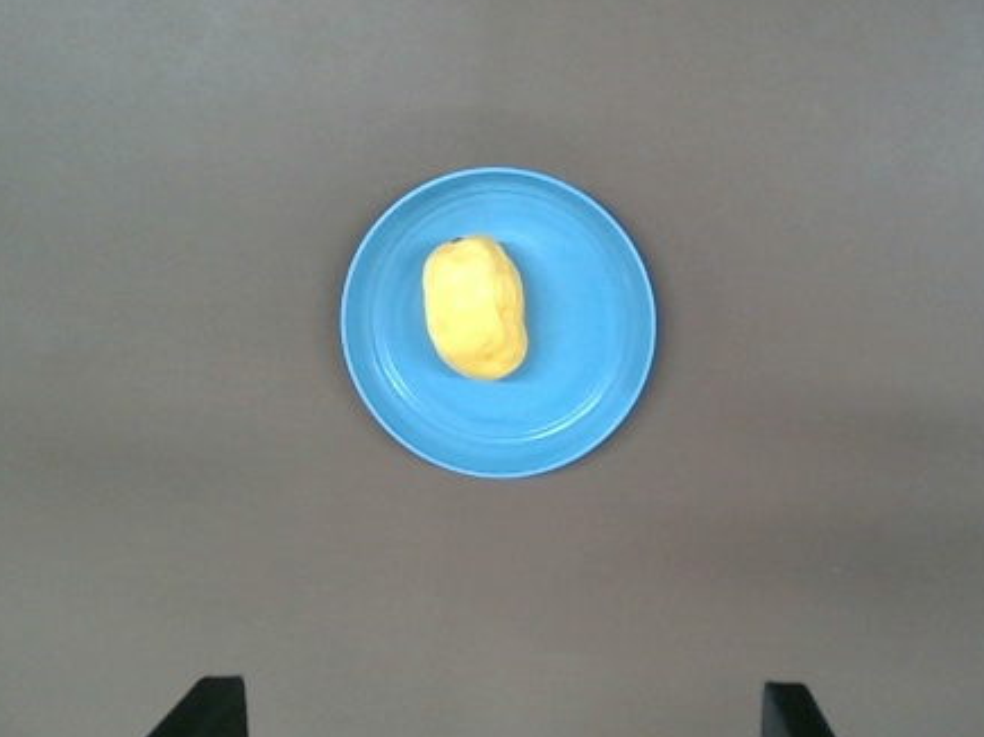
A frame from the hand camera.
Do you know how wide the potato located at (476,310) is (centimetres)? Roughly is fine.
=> about 6 cm
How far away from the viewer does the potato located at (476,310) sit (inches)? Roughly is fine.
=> about 21 in
